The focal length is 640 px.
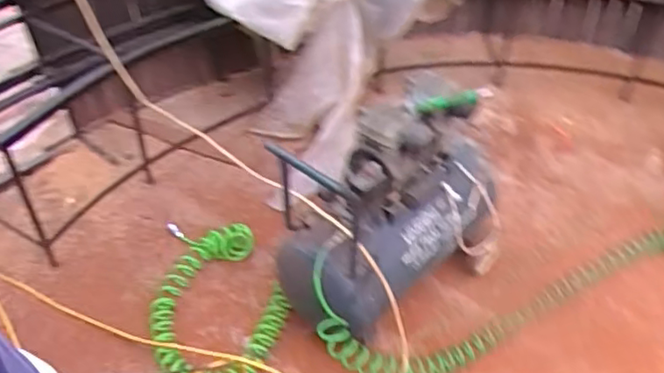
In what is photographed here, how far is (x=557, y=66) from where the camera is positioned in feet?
8.032

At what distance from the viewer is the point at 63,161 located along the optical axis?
214.6 centimetres

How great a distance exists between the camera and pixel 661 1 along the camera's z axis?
7.893ft

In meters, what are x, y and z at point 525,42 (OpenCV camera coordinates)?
(0.773, -0.577, 2.548)

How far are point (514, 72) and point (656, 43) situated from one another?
64.2 cm

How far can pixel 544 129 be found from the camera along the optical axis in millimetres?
2248

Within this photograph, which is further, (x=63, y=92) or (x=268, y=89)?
(x=268, y=89)

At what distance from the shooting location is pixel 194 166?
209.2 cm

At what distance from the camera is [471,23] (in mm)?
2787

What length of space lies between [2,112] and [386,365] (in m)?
1.685

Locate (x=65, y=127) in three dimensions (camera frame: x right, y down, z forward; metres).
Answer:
(-0.929, -0.206, 2.217)

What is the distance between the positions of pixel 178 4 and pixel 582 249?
1.628 meters

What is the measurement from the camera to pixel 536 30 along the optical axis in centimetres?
275.7

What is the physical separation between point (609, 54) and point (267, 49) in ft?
4.391

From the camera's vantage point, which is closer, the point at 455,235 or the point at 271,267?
the point at 455,235

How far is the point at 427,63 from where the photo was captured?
8.397 ft

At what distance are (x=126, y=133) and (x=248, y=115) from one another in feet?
1.480

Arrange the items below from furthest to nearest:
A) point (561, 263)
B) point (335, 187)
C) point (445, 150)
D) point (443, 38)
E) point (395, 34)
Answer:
point (443, 38)
point (395, 34)
point (561, 263)
point (445, 150)
point (335, 187)

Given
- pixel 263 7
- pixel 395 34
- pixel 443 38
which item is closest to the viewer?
pixel 263 7

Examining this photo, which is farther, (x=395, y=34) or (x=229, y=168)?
(x=395, y=34)

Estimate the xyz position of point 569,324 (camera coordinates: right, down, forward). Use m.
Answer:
(0.613, 0.355, 1.639)

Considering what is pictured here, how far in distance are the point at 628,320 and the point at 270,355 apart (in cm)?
92.7

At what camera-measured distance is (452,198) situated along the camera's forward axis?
1.566m
